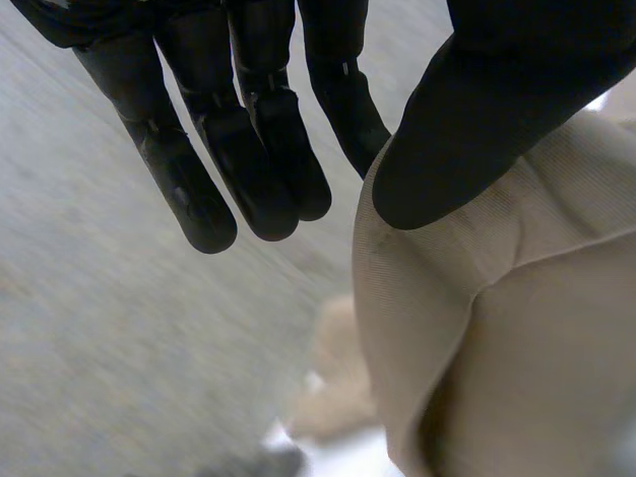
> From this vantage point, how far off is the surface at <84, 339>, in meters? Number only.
0.514
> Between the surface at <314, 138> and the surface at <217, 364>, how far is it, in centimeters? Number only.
38.6
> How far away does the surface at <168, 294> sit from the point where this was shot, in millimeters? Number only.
554
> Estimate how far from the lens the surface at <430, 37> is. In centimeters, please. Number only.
78.2
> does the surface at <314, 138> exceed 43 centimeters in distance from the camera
yes
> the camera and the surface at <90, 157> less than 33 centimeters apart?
no
